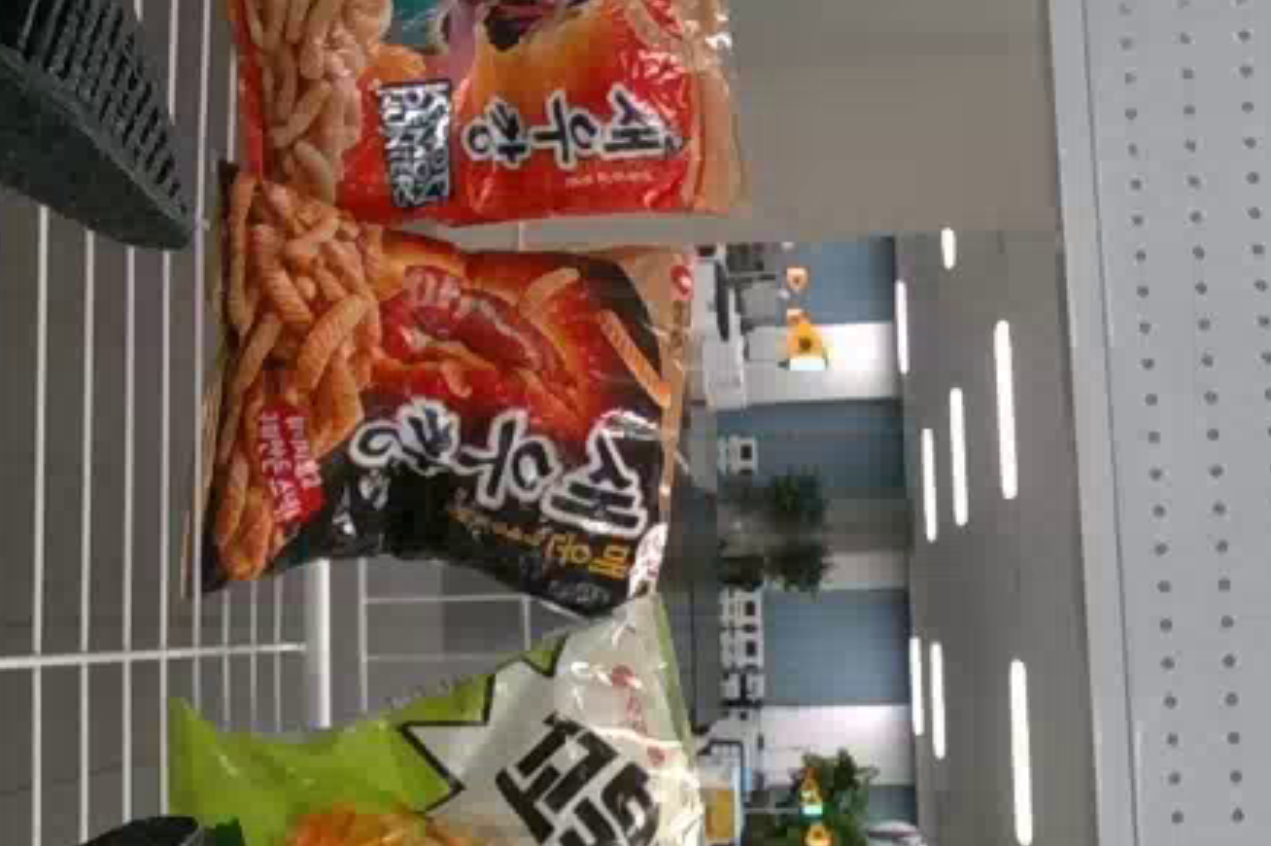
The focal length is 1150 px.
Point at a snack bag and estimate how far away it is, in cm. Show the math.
Position in the image: (482, 36)
Opposite edges: (234, 29), (727, 29)
Size in pixels = 727 - 234 = 493 px
Real size ≈ 20.2 cm
Distance from the camera = focal length · real size / size in pixels = 1150 · 20.2 / 493 = 47.1 cm
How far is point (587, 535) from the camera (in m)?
0.473
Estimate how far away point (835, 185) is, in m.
2.045
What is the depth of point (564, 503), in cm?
46.7
